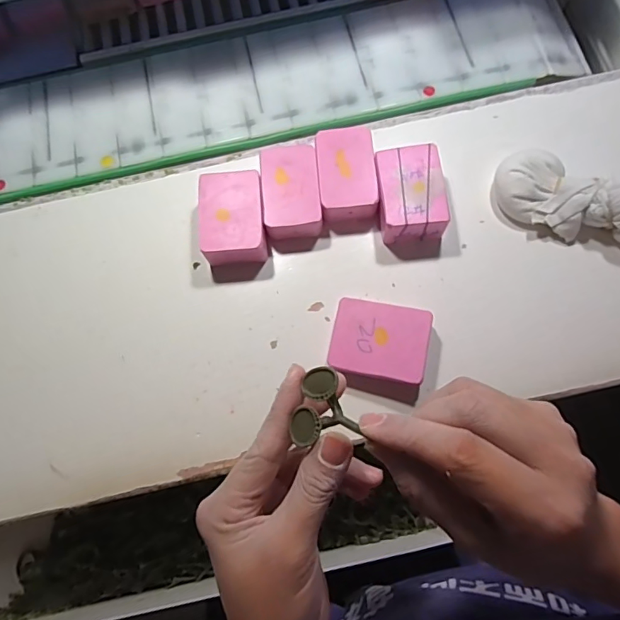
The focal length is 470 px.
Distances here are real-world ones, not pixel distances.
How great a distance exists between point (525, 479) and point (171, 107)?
1.318 ft

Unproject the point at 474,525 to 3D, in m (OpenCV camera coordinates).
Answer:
(0.071, 0.093, 0.202)

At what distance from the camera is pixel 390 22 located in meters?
0.440

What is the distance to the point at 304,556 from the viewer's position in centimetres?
21.5

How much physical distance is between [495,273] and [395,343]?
107 millimetres

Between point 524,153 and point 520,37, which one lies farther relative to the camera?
point 520,37

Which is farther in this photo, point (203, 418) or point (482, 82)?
point (482, 82)

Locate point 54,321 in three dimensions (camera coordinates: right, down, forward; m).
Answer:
(-0.206, 0.009, 0.377)

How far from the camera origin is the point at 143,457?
0.347 metres

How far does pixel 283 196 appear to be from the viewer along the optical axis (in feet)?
1.211

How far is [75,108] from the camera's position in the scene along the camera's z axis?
426mm

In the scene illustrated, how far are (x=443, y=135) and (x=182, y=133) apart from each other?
8.98 inches

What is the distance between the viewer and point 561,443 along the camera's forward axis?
19.4 cm

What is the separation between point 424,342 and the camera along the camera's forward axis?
13.22 inches

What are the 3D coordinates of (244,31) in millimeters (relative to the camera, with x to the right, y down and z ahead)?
(-63, -265, 443)

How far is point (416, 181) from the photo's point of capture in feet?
1.184

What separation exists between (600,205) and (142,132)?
380mm

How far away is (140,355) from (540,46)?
0.442 m

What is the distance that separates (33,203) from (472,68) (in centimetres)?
40.6

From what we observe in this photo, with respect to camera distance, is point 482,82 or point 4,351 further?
point 482,82

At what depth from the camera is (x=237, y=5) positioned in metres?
0.460
